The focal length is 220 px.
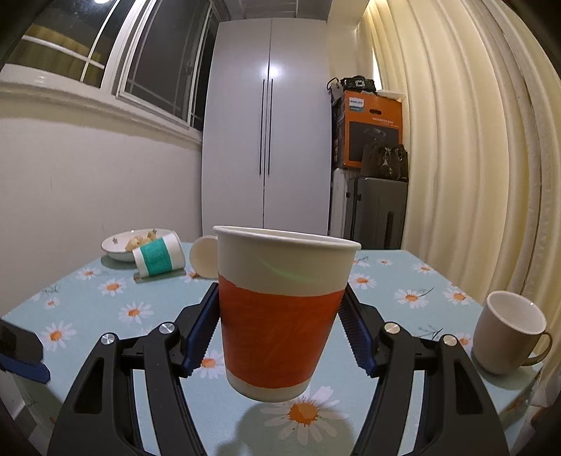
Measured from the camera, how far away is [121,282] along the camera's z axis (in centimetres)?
30.8

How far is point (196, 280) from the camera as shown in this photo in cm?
35.4

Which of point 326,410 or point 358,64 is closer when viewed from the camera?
point 326,410

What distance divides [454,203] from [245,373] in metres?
1.13

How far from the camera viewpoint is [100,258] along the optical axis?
38.8cm

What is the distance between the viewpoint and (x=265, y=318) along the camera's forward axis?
0.08 m

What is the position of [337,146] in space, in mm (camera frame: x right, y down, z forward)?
(436, -638, 1445)

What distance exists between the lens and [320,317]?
0.09 meters

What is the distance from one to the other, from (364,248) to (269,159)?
926mm

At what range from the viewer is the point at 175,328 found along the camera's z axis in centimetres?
7.3

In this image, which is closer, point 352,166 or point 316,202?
point 352,166

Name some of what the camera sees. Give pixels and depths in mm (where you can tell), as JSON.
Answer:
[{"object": "daisy tablecloth", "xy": [105, 315], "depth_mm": 211}, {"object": "beige mug", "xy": [508, 336]}]

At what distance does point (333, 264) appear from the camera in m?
0.08

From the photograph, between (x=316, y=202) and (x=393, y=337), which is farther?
(x=316, y=202)

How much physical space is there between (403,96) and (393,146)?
1.331ft

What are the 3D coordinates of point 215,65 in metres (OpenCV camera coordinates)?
(-0.532, -1.429, 1.360)

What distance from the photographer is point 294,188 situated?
5.203 ft

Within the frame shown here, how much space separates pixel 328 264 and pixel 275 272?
0.02 m
